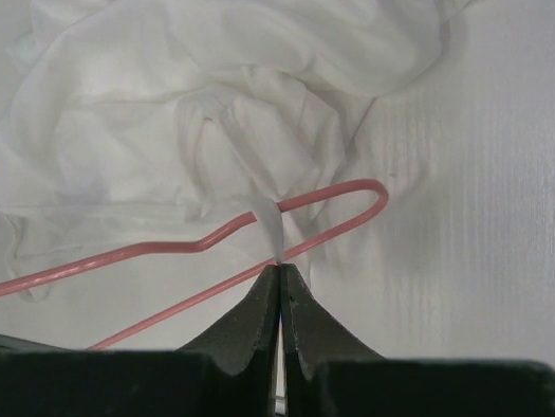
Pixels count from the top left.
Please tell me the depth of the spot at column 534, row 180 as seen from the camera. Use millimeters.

169 millimeters

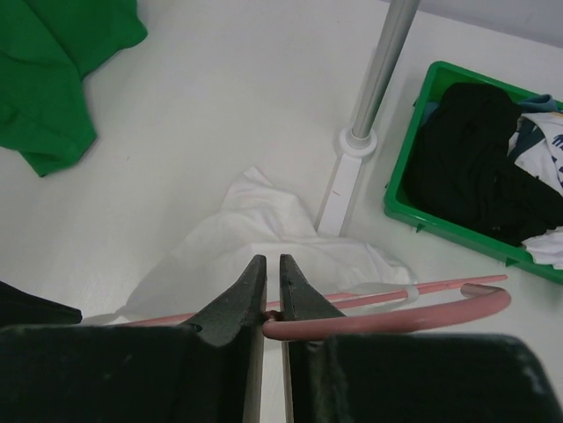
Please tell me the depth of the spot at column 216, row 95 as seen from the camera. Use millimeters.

538 millimeters

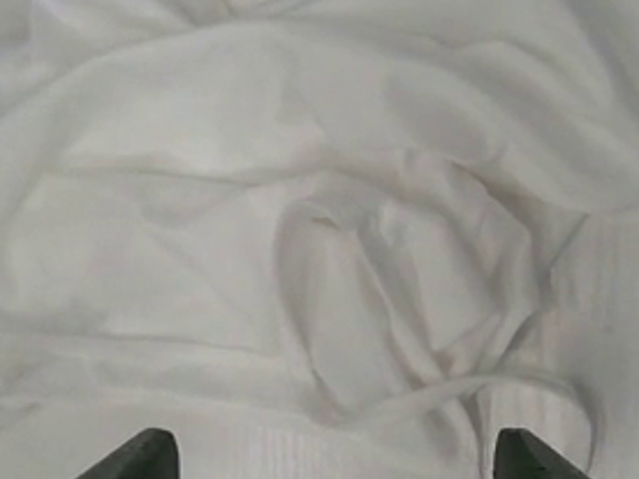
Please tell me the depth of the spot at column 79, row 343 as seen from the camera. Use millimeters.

365 millimeters

